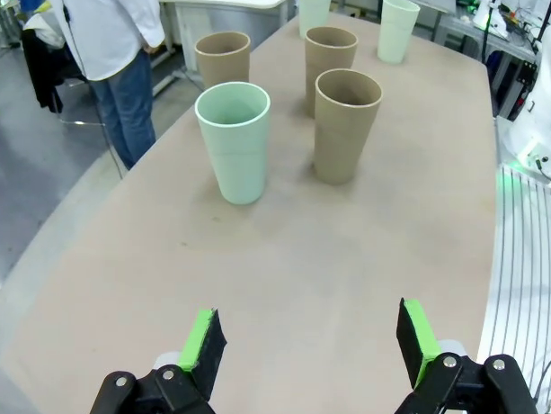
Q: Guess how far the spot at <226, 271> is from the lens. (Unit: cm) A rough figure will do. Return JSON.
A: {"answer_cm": 42}
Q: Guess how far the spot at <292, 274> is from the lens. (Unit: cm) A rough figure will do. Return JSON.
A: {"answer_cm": 42}
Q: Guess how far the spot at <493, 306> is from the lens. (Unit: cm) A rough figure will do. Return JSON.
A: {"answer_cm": 51}
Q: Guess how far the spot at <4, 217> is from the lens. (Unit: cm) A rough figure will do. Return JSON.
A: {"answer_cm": 155}
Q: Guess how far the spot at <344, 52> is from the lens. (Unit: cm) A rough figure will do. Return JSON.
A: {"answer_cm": 47}
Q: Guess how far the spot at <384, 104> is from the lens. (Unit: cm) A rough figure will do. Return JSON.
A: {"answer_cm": 63}
